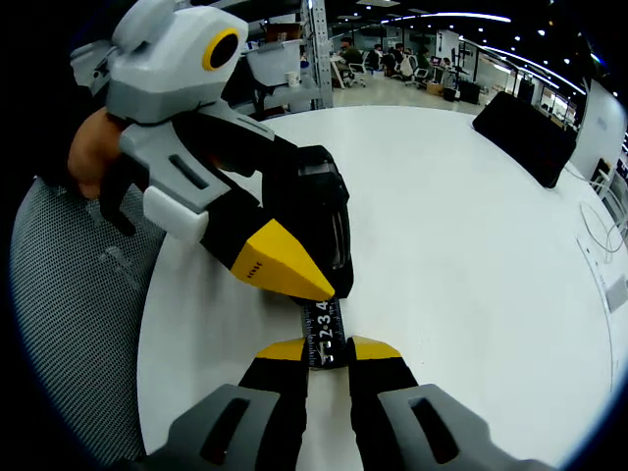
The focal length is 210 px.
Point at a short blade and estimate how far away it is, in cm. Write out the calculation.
Location: (323, 326)
Opposite edges: (305, 337), (344, 332)
Size in pixels = √((344 − 305)² + (337 − 332)²) = 39 px
Actual size ≈ 2.3 cm
Depth = focal length × actual size ÷ size in pixels = 210 × 2.3 ÷ 39 = 12.4 cm
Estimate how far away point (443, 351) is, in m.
0.108
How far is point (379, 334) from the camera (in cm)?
12.4
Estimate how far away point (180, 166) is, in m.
0.080
